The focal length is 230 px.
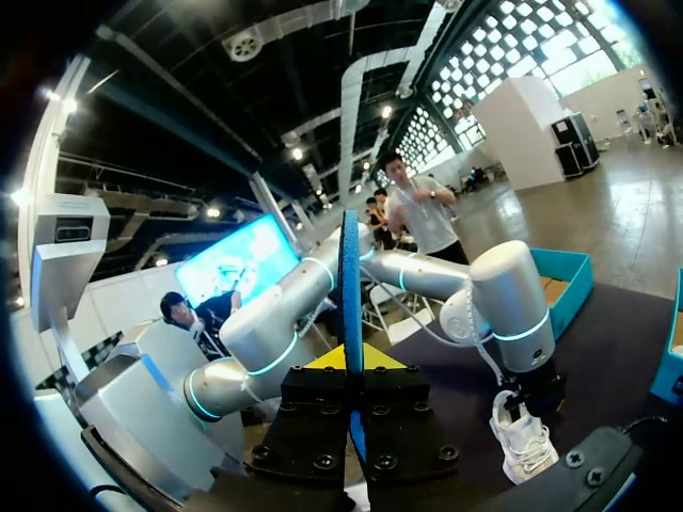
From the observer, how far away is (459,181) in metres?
6.62

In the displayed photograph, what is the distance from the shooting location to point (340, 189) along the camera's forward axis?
7143 millimetres

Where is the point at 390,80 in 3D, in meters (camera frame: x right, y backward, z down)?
(0.906, -4.572, -4.924)

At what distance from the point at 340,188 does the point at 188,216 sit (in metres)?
4.82

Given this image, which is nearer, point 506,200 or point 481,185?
point 506,200

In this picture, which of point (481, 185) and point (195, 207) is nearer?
point (195, 207)

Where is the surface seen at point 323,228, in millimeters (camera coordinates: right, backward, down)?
(-1013, -6873, -1037)

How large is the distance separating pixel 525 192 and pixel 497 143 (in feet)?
4.90

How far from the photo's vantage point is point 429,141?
6.62 m

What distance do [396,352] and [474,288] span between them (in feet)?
2.54

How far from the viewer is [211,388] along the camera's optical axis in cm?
31.4

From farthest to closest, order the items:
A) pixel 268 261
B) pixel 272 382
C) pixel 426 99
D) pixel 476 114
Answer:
pixel 426 99, pixel 476 114, pixel 268 261, pixel 272 382

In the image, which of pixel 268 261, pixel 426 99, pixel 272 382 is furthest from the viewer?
pixel 426 99

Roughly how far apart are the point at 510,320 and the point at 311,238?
6.79 metres

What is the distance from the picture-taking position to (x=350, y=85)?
3930mm

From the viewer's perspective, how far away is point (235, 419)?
406 mm

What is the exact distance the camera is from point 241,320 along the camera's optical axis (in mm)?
335

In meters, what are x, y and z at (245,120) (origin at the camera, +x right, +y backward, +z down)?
(-2.394, -3.720, -3.082)

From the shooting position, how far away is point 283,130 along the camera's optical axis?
15.897 ft

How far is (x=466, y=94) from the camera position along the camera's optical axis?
4.40 m

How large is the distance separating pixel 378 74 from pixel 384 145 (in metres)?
3.35

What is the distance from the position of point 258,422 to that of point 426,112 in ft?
28.83

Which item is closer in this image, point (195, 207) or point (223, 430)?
point (223, 430)
